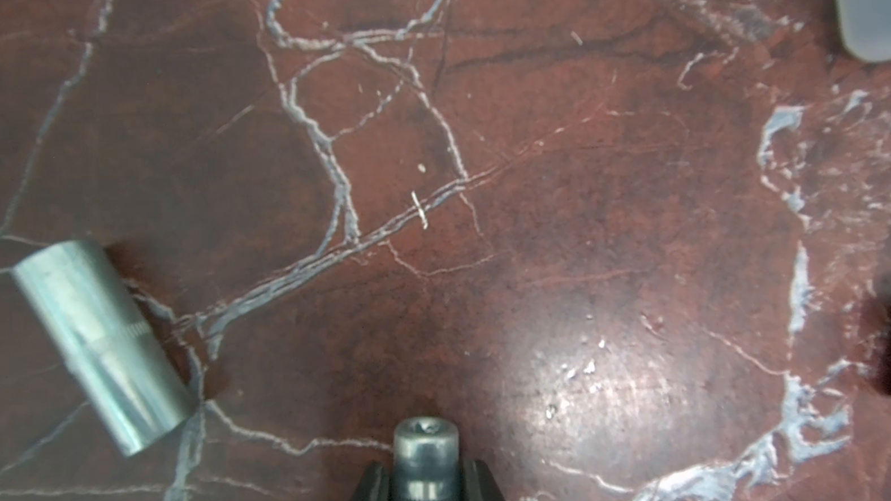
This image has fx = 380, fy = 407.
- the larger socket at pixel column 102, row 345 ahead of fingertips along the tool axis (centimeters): 0.7
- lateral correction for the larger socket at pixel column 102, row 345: left
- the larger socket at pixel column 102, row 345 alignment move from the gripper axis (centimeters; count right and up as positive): -7.3, 3.3
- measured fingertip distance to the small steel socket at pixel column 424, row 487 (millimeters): 9
